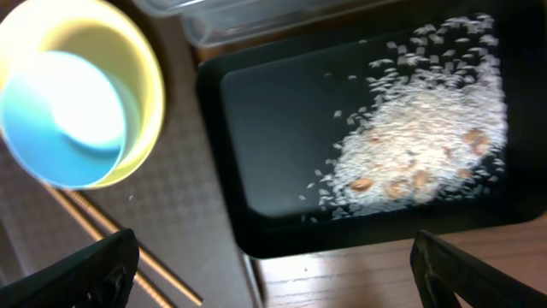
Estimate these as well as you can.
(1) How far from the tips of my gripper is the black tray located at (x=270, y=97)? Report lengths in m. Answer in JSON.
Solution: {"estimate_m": 0.193}
